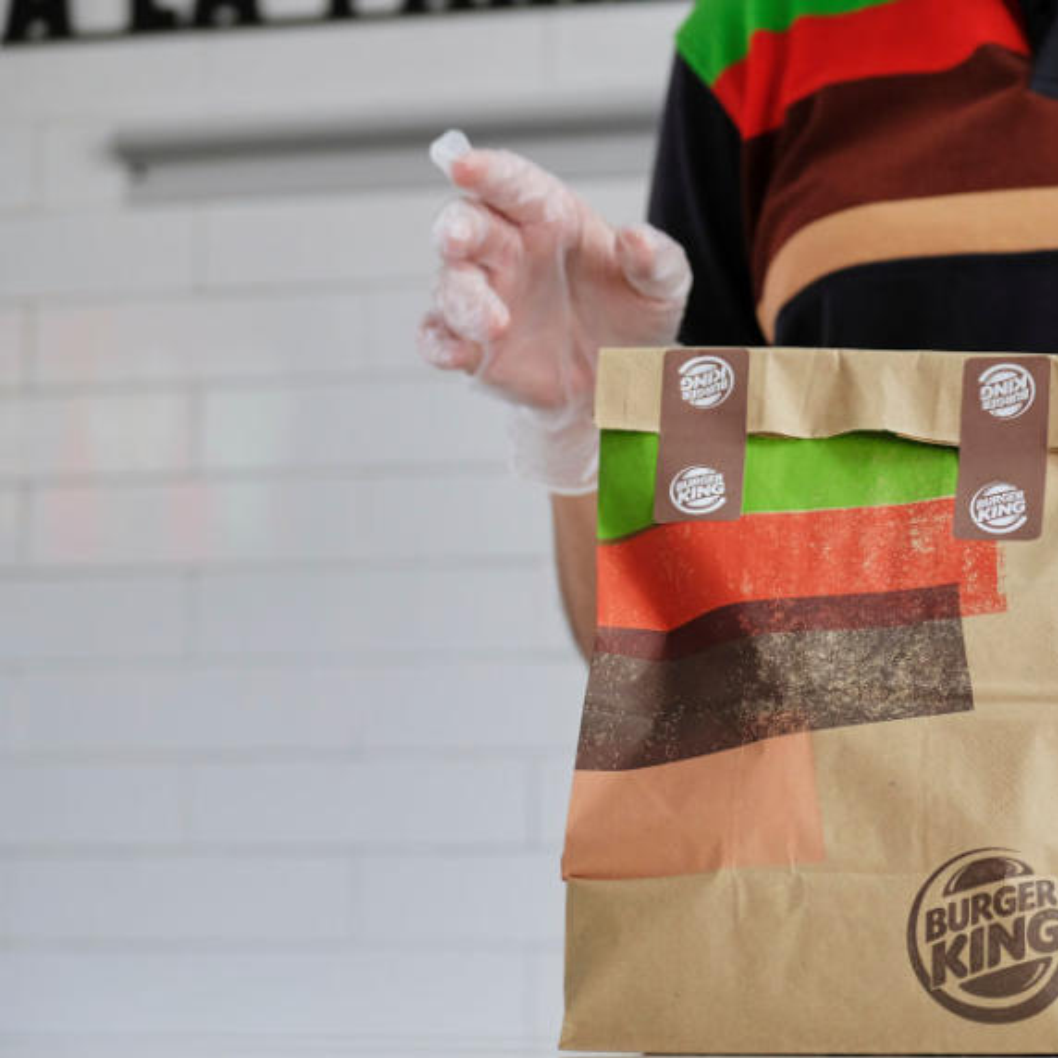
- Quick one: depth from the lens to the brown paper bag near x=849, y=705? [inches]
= 36.9
